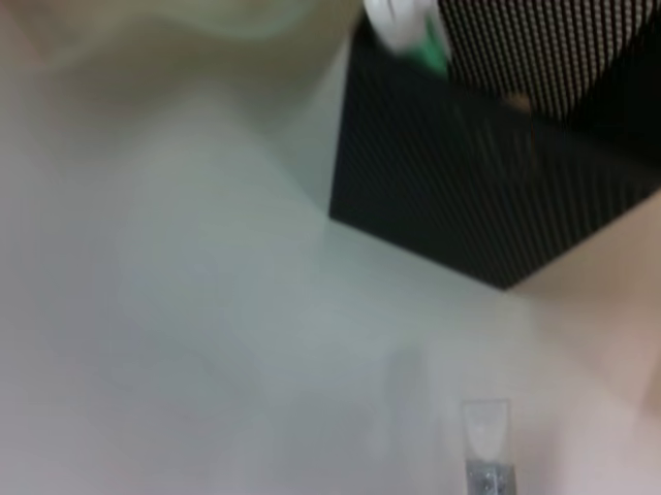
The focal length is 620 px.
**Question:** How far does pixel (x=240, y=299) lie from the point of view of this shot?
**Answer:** 22.5 centimetres

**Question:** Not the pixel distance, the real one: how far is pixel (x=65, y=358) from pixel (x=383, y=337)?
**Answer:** 11.0 centimetres

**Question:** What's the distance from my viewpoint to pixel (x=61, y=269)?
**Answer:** 22.4 centimetres

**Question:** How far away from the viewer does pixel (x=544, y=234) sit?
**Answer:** 17.4 centimetres

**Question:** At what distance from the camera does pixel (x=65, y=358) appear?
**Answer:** 21.6 centimetres

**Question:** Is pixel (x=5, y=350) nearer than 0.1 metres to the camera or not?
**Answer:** no

